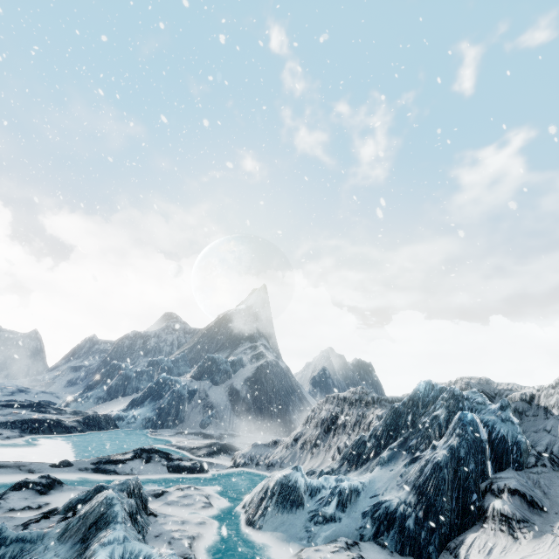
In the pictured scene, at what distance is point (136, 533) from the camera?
18.3 ft

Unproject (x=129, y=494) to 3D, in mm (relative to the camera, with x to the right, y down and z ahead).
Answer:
(-3850, 5534, 7184)

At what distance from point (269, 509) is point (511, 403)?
444 inches

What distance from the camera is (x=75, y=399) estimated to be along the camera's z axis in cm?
3797

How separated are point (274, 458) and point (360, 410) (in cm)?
594

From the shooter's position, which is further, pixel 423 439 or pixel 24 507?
pixel 423 439

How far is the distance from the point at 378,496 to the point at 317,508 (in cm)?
207

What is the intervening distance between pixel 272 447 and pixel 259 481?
12.4 ft

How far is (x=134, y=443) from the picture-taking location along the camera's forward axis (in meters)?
22.4

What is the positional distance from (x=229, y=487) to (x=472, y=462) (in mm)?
10216

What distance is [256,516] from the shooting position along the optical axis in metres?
8.35

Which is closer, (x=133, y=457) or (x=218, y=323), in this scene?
(x=133, y=457)

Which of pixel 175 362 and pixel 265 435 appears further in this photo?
pixel 175 362

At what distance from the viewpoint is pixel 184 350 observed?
5903 cm

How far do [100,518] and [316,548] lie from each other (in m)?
5.15

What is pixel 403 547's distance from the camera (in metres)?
7.32

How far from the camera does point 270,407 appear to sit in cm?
3819

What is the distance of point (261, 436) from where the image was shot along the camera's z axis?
33.4 metres

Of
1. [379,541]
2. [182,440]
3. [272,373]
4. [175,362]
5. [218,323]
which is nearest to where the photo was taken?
[379,541]

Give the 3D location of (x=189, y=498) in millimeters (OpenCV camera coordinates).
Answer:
(-3136, 7590, 9695)

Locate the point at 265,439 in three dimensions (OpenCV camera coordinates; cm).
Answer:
(-154, 1712, 2986)

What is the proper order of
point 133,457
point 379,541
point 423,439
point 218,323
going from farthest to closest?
point 218,323, point 133,457, point 423,439, point 379,541

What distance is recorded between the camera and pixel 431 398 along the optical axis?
42.3ft
